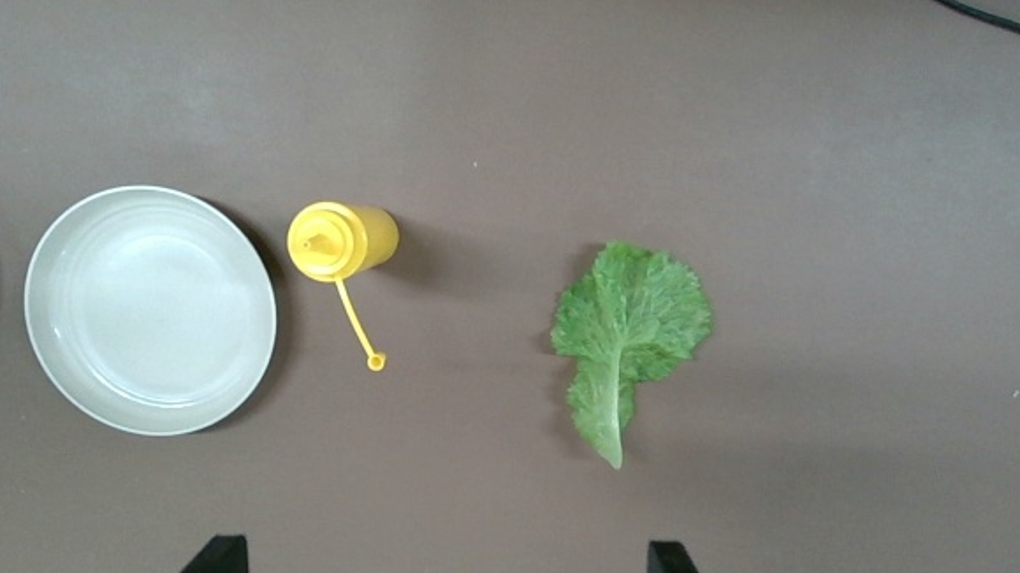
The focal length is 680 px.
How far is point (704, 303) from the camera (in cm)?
54.0
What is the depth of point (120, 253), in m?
0.541
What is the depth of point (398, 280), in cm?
54.9
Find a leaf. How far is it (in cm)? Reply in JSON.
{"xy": [632, 319], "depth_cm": 53.1}
